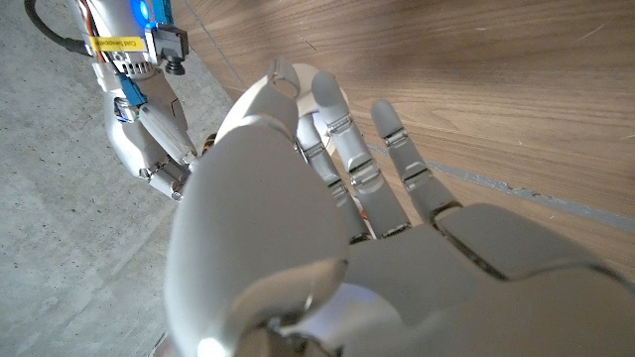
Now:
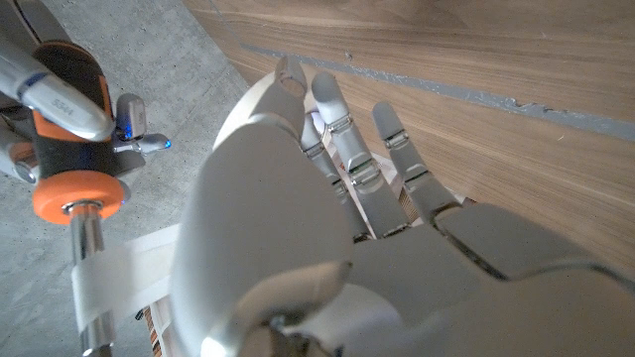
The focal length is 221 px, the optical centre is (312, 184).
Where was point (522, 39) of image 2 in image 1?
[504, 143]
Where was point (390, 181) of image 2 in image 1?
hidden
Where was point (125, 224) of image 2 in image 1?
[138, 273]
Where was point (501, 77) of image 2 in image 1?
[492, 166]
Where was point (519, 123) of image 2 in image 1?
[513, 201]
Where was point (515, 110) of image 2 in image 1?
[508, 191]
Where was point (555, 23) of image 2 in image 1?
[527, 136]
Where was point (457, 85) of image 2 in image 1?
[456, 167]
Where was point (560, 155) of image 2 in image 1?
[554, 231]
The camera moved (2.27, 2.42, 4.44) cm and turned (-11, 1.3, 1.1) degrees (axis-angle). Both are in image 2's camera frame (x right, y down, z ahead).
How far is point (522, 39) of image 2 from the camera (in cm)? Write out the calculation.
Same point in image 1: (504, 143)
Lens distortion: small, but non-square pixels can throw off triangulation
Estimated depth ≈ 19.4 cm
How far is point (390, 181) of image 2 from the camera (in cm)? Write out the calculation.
Same point in image 1: hidden, so can't triangulate
Estimated depth ≈ 55.0 cm
